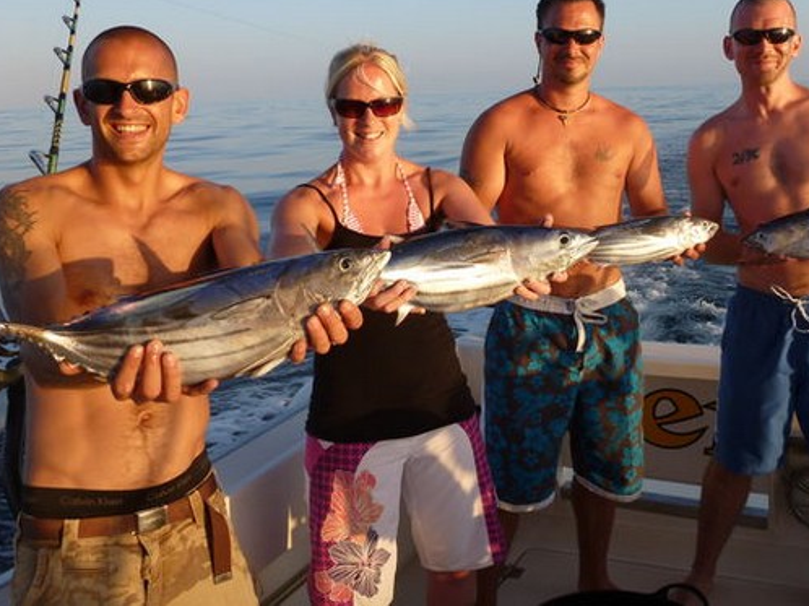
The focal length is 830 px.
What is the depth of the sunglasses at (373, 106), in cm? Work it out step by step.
Edges: (332, 109), (403, 106)
Real span ≈ 14.9 cm
Apparent span = √((403 - 332)² + (109 - 106)²) = 71 px
Depth = focal length · real span / apparent span = 830 · 14.9 / 71 = 174.2 cm
